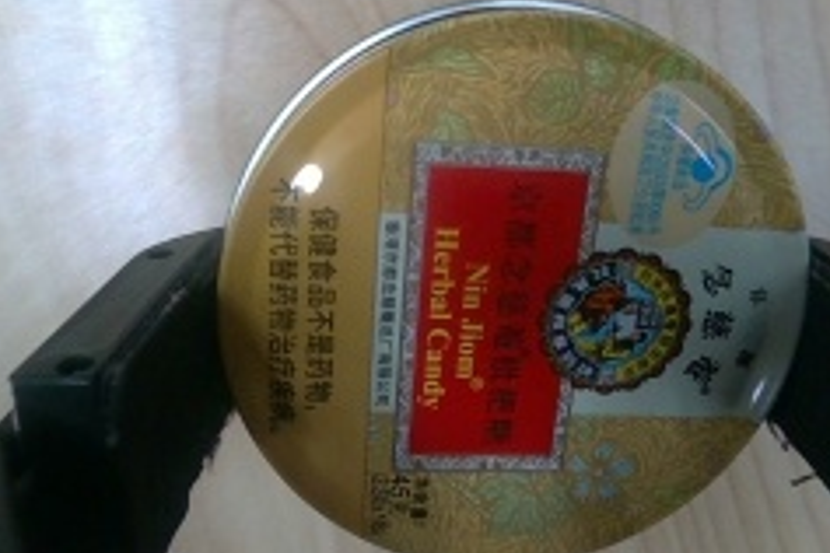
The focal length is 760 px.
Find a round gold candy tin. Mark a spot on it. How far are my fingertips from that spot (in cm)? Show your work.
Where the fingertips would meet: pixel (485, 302), depth ≈ 11.2 cm
Round gold candy tin: pixel (516, 253), depth ≈ 8.2 cm
Forward = object depth - fingertip depth = 8.2 - 11.2 = -3.0 cm
Right of the fingertips ≈ 0.1 cm
Down from the fingertips ≈ -0.7 cm
Straight-line distance = √(forward² + right² + down²) = √((-3.0)² + 0.1² + (-0.7)²) = 3.1 cm
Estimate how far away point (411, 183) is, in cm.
8.0
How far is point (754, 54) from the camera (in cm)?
12.9
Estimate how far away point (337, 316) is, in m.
0.084
